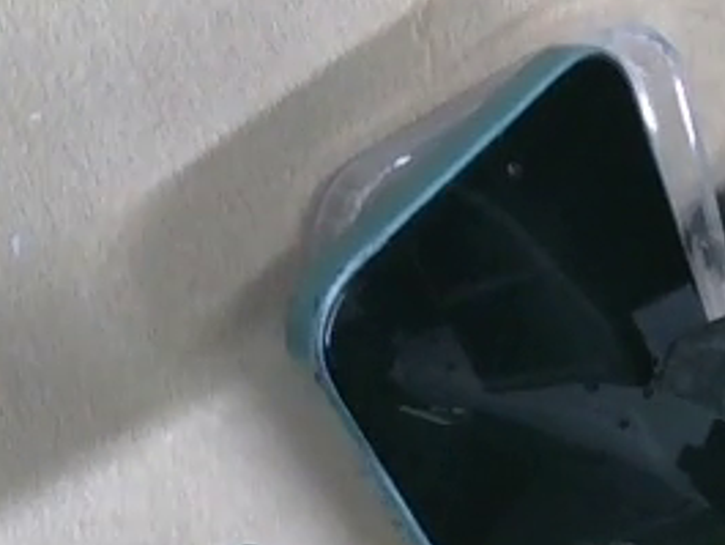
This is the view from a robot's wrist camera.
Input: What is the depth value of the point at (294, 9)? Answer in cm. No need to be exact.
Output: 18
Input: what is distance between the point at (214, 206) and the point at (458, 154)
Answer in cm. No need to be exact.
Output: 4
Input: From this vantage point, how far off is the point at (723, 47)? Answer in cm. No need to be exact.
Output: 22
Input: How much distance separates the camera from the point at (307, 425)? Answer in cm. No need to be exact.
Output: 19
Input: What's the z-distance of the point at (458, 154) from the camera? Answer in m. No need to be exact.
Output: 0.18
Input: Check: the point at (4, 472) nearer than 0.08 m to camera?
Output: No
